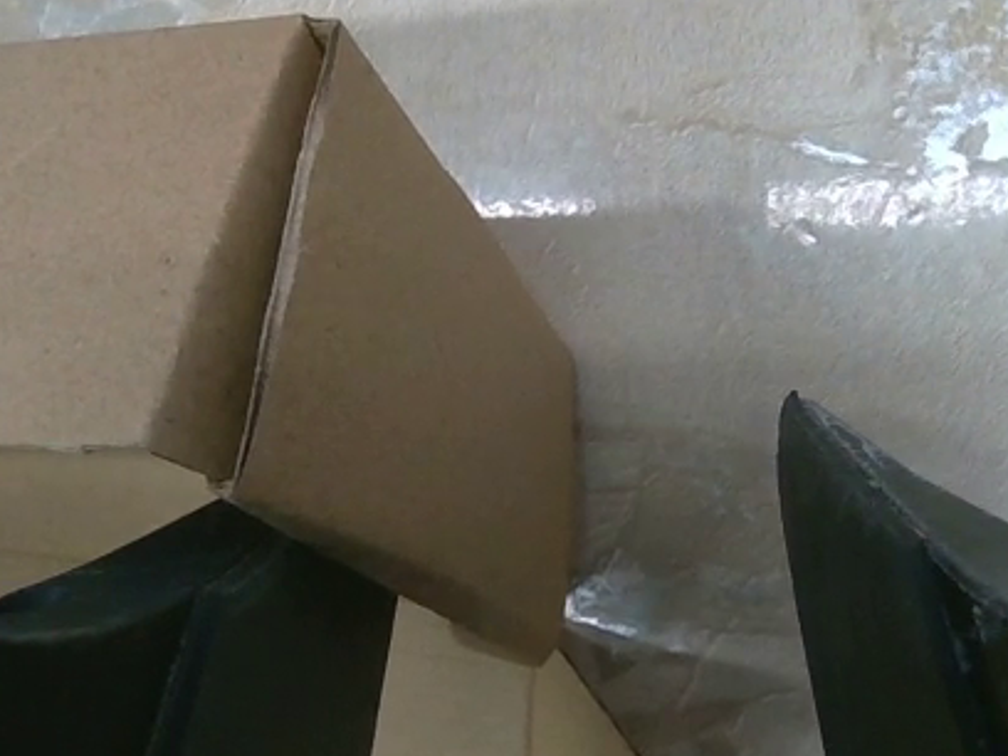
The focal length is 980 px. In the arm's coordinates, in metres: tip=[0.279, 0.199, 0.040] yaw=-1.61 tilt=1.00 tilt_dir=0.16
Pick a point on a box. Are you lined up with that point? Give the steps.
Box: at (127, 270)
Where the gripper would land if lowered straight down: (643, 417)
Offset right in the picture ≈ -0.016 m
Offset up in the picture ≈ 0.014 m
Picture right, in the arm's axes = (cos(yaw), sin(yaw)) = (cos(-1.61), sin(-1.61)) = (-0.039, -0.999)
Picture up, in the arm's axes = (-sin(yaw), cos(yaw)) = (0.999, -0.039)
Move = offset right × picture right + offset up × picture up = -0.016 × (-0.039, -0.999) + 0.014 × (0.999, -0.039) = (0.015, 0.015) m
Goal = tip + move = (0.279, 0.199) + (0.015, 0.015) = (0.294, 0.214) m
Distance to move = √(0.015² + 0.015²) = 0.021 m
Lined up (within 0.02 m)? 0.021 ≥ 0.02, so no
